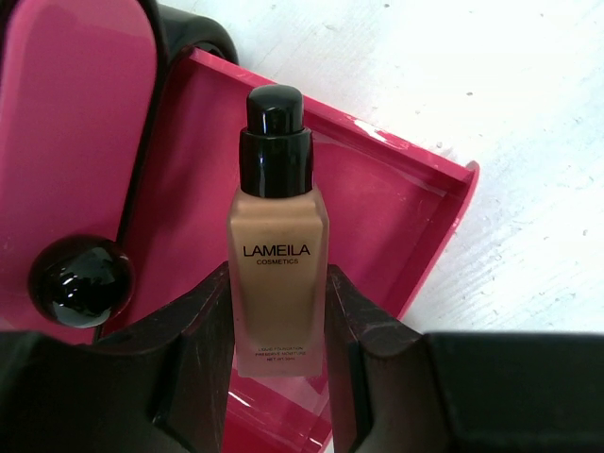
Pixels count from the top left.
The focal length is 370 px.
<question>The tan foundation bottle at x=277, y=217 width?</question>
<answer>about 3.1 cm</answer>
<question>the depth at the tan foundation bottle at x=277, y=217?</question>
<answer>about 11.5 cm</answer>
